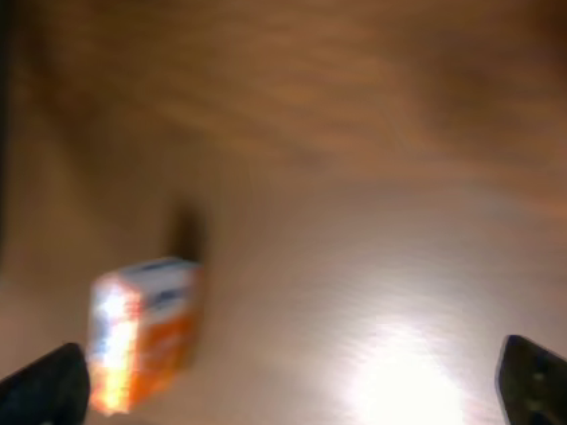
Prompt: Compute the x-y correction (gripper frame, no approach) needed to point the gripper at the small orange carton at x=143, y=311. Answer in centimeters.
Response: It's 7.2cm left and 6.1cm down in the gripper's frame.

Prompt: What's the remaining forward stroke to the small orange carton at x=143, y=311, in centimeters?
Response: Around 10.8cm forward.

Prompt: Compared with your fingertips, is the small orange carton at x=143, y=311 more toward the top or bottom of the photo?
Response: The small orange carton at x=143, y=311 is nearer the top of the photo than the fingertips.

